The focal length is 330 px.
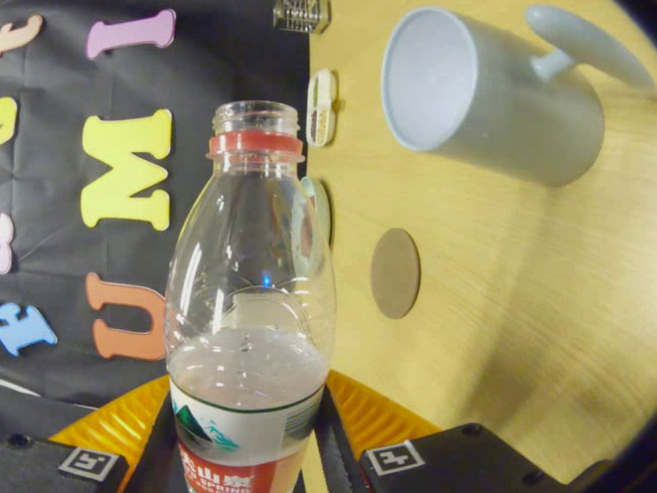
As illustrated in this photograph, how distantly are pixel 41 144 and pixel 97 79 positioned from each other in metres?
0.302

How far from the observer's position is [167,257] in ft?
2.600

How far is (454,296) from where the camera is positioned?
0.919ft

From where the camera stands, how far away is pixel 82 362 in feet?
2.657

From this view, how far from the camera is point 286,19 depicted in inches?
19.32

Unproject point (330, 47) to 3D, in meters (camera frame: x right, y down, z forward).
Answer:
(0.036, -0.466, 0.556)

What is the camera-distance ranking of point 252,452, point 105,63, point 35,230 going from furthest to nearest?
1. point 35,230
2. point 105,63
3. point 252,452

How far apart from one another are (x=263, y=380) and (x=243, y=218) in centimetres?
5.7

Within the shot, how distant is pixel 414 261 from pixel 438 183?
9.7cm

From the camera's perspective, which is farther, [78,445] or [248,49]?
[248,49]

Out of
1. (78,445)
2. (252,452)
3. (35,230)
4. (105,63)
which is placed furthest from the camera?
(35,230)

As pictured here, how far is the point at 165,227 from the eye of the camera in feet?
2.548

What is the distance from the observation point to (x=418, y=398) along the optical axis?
0.298 metres

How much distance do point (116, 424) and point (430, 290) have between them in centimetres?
29.3

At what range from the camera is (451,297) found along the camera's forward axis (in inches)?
11.21

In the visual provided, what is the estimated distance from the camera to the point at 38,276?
0.750 meters

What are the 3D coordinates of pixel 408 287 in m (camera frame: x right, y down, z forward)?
(0.090, 0.051, 0.352)

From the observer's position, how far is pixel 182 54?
0.672 m

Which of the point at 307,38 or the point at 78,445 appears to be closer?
the point at 78,445

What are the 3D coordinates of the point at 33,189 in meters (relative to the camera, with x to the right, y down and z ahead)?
(-0.896, -0.216, 0.689)

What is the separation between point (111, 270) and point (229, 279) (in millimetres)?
909

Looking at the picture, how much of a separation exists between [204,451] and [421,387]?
26.6cm

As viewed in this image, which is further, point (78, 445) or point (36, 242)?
point (36, 242)
